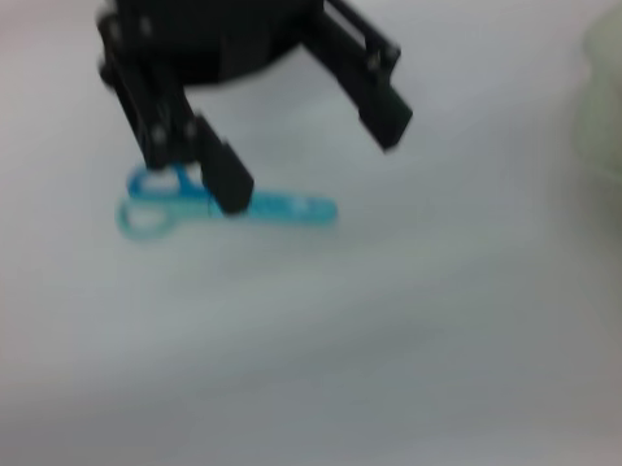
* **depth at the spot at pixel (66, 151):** 50.1cm
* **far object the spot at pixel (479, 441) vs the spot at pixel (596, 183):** The spot at pixel (596, 183)
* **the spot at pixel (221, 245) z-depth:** 43.3cm
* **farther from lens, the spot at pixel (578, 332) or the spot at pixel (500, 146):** The spot at pixel (500, 146)
